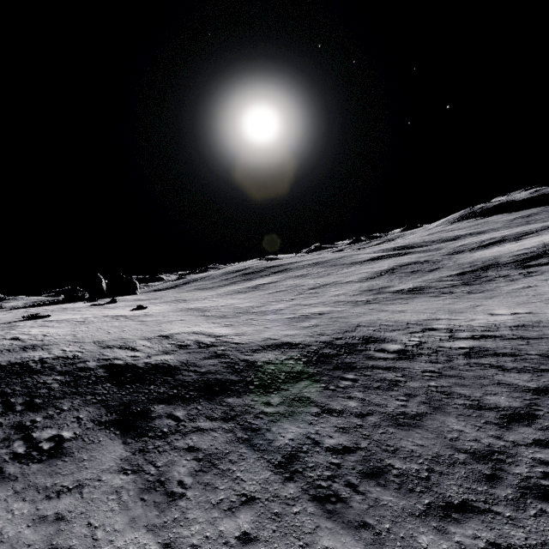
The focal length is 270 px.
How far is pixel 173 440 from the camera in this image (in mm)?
11062

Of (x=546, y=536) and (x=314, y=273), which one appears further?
(x=314, y=273)

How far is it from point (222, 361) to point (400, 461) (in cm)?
1166

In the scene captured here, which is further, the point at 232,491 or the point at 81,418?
the point at 81,418

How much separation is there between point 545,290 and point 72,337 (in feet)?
127

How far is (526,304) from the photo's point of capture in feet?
63.9

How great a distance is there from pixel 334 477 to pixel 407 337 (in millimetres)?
11562

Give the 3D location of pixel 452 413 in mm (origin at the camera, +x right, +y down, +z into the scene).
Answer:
(6733, 5240, 10383)

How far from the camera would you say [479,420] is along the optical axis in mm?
9781

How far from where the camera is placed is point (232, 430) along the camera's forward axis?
11.4m

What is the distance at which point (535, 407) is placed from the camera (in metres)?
9.86

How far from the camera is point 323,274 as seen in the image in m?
60.2

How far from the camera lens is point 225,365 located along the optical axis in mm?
17156

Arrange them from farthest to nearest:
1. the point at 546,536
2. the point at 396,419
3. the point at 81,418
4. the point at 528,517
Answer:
the point at 81,418
the point at 396,419
the point at 528,517
the point at 546,536

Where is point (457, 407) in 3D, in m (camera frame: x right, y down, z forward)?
(7.07, 5.15, 10.59)

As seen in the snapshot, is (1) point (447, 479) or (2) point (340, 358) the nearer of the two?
(1) point (447, 479)

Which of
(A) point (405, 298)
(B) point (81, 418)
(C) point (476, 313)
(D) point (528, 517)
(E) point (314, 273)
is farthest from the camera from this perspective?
(E) point (314, 273)

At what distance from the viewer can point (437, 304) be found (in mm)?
23578

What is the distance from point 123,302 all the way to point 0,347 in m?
44.2

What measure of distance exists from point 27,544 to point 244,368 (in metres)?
10.5

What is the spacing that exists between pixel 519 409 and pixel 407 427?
405cm

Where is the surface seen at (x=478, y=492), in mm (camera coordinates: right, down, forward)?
(5474, 5865, 7375)

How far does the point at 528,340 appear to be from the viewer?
47.1 ft
